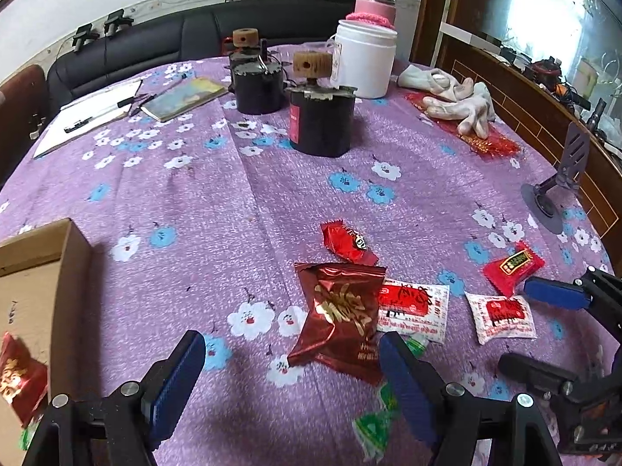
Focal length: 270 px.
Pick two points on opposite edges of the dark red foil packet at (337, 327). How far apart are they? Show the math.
Real span ≈ 6.0 cm
Opposite edges: (334, 370), (344, 262)
Apparent span = √((344 − 334)² + (370 − 262)²) = 108 px
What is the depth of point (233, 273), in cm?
16.7
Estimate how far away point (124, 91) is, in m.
0.343
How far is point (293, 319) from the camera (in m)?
0.153
